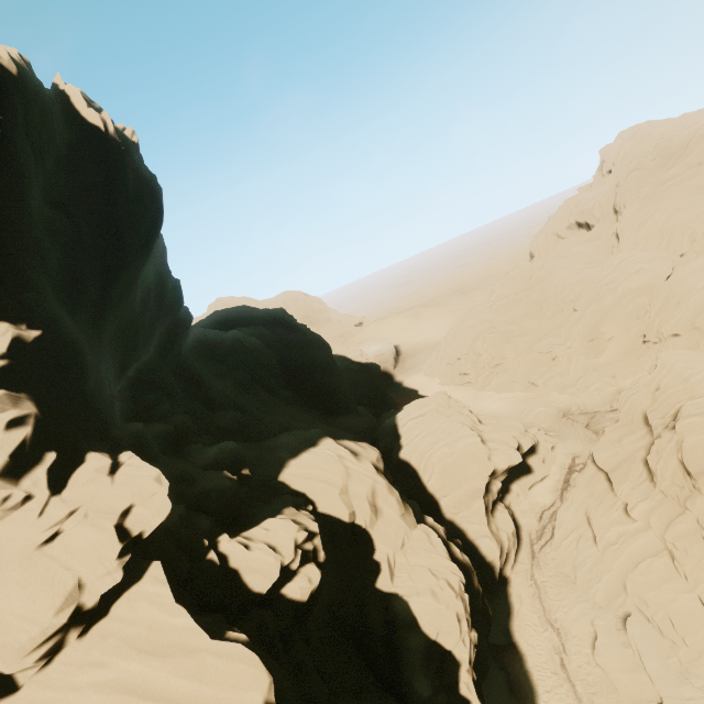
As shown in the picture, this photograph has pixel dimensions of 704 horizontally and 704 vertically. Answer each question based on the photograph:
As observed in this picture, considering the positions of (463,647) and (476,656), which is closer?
(463,647)

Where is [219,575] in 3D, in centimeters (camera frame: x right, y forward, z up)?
(-495, 1314, -836)

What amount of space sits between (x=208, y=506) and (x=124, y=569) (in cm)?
434

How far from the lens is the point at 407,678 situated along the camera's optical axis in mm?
16141

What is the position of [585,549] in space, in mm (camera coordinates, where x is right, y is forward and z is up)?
(17214, 25922, -14541)

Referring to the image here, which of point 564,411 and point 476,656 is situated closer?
point 476,656

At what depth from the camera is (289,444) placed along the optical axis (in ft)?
76.4

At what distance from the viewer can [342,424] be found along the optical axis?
3706cm

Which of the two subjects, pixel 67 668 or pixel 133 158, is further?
pixel 133 158

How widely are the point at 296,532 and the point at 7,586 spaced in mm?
9223

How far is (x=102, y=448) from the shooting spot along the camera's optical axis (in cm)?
1352

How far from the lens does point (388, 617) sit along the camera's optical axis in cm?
1775

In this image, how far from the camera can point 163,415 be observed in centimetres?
2080

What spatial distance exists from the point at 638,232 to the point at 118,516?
65.4 metres

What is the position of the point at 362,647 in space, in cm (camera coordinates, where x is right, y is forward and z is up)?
(51, 1705, -1430)

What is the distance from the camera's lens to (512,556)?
28.6 m

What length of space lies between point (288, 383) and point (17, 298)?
29.5 metres

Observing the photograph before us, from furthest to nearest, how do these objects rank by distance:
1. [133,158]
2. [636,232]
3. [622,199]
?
1. [622,199]
2. [636,232]
3. [133,158]

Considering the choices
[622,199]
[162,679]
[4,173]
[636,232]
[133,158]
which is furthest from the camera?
[622,199]

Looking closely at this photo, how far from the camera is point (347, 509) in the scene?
19625 millimetres

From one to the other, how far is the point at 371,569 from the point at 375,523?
2330 mm

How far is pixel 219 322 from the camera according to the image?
44.2m

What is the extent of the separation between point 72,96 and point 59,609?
71.9 feet
